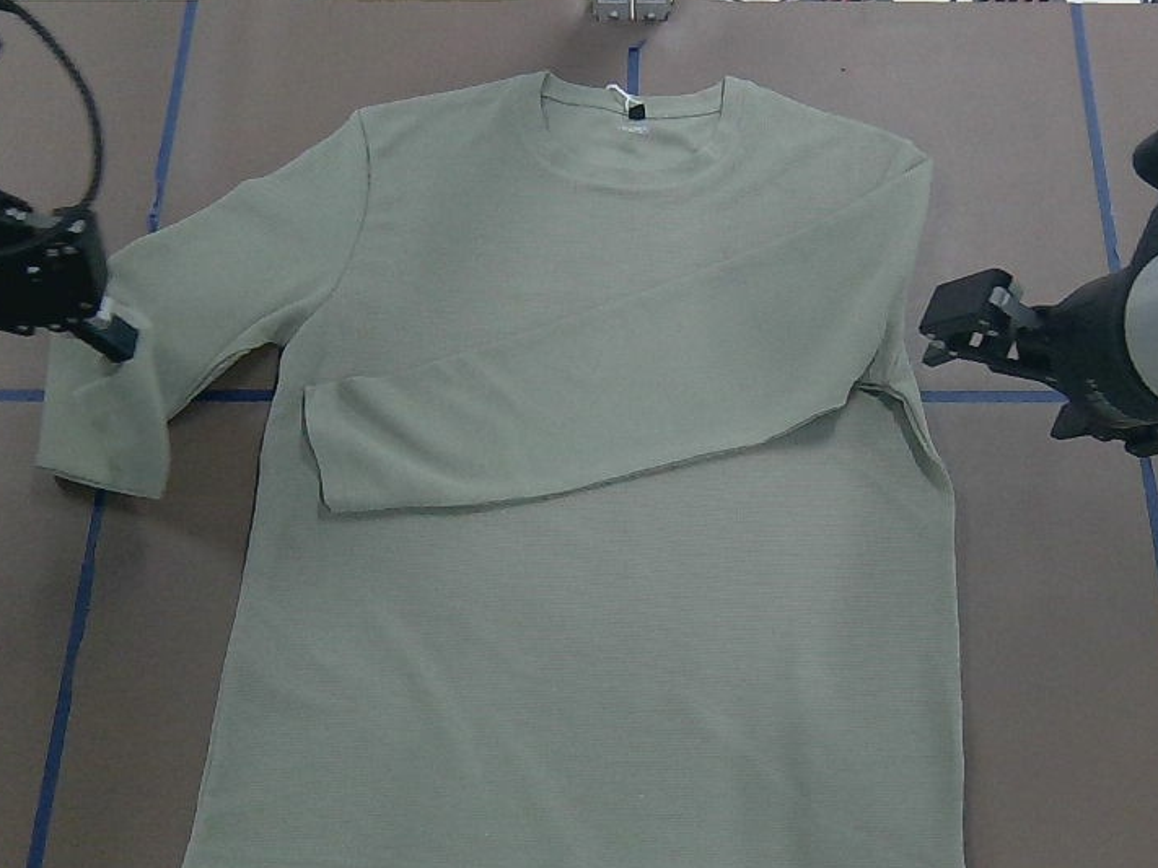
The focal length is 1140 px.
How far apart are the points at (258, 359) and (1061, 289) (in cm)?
65.2
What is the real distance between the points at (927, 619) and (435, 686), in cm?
35.8
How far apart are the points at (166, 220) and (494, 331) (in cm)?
29.5
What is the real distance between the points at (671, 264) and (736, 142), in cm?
13.6
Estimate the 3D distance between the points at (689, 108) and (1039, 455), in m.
0.423
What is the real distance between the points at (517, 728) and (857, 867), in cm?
25.2
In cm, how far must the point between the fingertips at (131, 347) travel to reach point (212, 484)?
18.8
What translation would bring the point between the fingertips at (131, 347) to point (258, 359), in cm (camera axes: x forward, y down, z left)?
20.5, -2.4, -0.5
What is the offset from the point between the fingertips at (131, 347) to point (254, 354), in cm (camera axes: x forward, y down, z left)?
20.5, -2.8, -0.3
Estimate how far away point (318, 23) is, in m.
1.028
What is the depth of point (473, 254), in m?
0.937
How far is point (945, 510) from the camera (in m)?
0.861
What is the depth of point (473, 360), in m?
0.900
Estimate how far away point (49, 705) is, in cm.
80.6
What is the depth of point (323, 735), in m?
0.799
